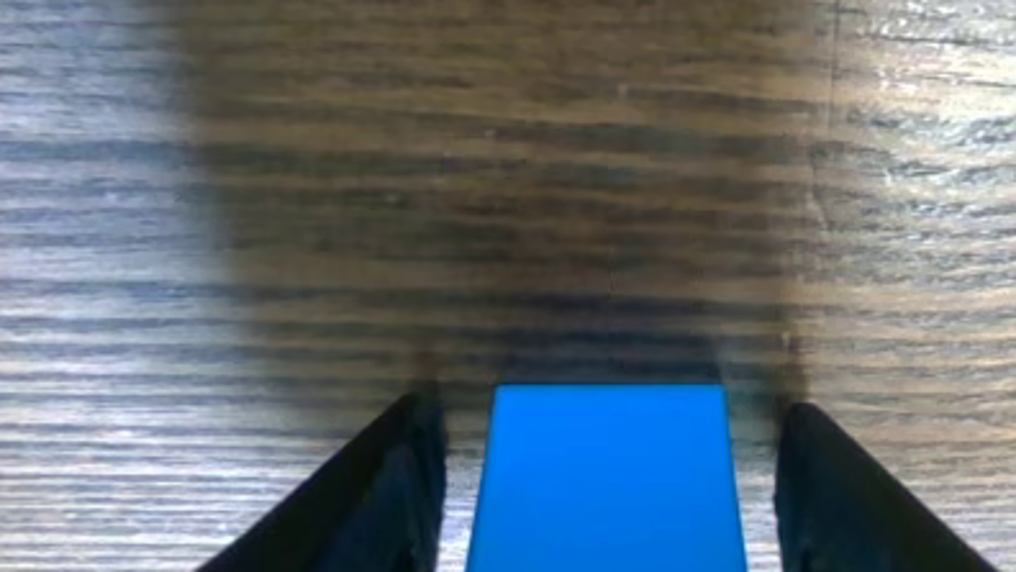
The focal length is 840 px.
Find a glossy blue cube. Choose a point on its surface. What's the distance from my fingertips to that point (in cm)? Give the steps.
Where the fingertips would meet: pixel (606, 446), depth ~ 9.9 cm
Glossy blue cube: pixel (604, 563), depth ~ 7.3 cm
Forward = object depth - fingertip depth = 7.3 - 9.9 = -2.6 cm
Right of the fingertips ~ 0.0 cm
Down from the fingertips ~ 0.2 cm
Straight-line distance = sqrt(forward**2 + right**2 + down**2) = sqrt((-2.6)**2 + 0.0**2 + 0.2**2) = 2.6 cm
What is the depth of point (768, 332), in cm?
9.1
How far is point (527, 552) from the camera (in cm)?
7.2
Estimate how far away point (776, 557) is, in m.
0.109
